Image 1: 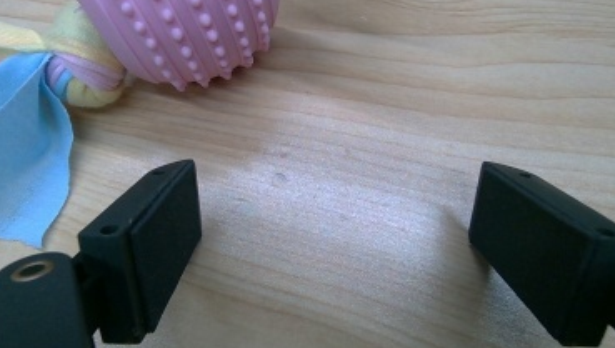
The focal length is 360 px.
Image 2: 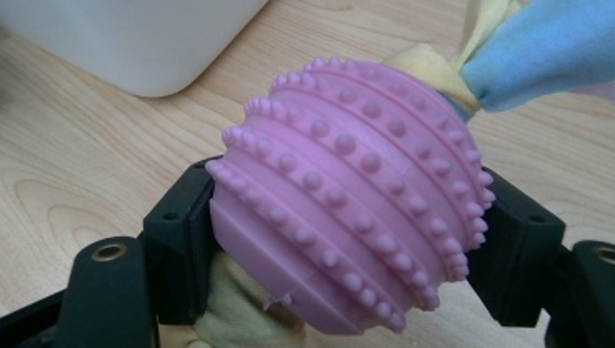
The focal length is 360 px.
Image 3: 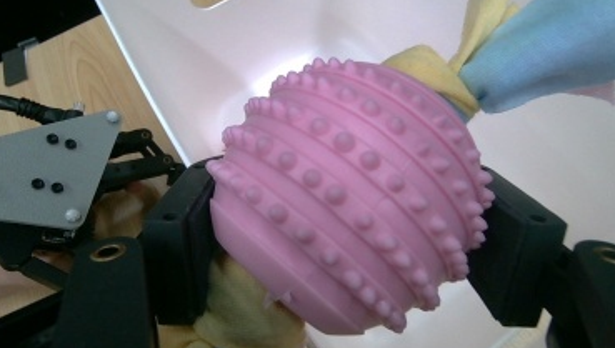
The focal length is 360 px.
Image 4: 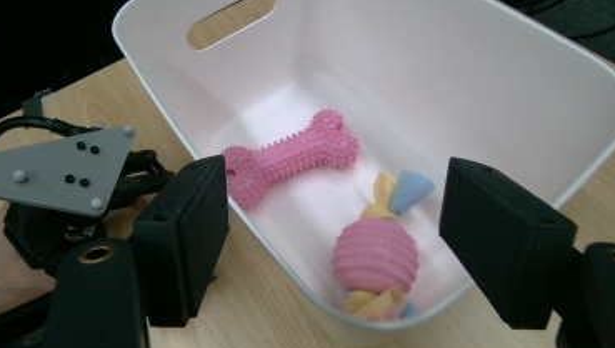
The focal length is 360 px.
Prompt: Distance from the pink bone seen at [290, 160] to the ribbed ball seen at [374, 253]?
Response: Roughly 11.1 cm.

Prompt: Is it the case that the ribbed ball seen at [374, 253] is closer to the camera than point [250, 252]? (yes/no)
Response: Yes.

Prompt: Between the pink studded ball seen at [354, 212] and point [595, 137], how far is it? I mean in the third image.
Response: Roughly 18.8 cm.

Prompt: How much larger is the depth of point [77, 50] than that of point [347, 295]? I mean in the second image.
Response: Roughly 13.8 cm.

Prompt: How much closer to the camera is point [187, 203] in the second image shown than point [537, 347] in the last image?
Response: 17.0 cm.

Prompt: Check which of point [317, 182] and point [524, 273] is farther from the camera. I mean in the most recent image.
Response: Point [317, 182].

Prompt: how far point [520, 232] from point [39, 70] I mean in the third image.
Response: Roughly 41.9 cm.

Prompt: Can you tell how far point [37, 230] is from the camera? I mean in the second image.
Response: Roughly 19.4 cm.

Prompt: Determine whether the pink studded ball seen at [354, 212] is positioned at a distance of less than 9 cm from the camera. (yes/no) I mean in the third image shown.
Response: Yes.

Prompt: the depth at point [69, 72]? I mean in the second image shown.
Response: Roughly 24.1 cm.

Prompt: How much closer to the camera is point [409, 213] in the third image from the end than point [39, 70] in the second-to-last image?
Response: 28.2 cm.

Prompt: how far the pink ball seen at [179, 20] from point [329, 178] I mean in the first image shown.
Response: Roughly 5.9 cm.

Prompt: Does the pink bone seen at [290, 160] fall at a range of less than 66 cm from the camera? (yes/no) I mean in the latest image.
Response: Yes.

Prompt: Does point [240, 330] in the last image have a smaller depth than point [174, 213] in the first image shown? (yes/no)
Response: No.

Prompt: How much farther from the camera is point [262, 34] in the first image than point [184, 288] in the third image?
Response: 3.0 cm.

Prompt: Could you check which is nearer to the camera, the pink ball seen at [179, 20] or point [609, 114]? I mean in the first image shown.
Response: The pink ball seen at [179, 20].

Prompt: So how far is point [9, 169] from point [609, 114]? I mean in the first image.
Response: Roughly 18.5 cm.

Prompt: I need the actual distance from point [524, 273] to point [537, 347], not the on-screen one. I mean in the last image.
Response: Roughly 22.6 cm.

